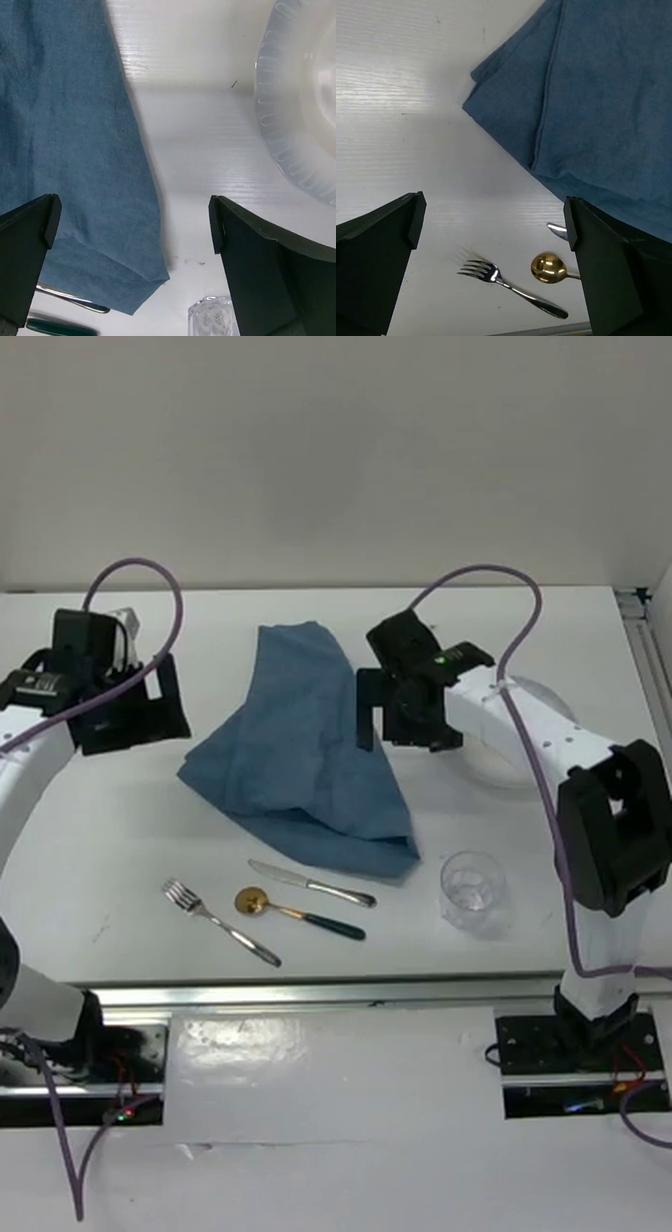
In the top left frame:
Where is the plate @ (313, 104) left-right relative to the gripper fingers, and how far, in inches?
Looks like 5.4 in right.

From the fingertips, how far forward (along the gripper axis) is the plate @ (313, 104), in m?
0.093 m in the pointing direction.

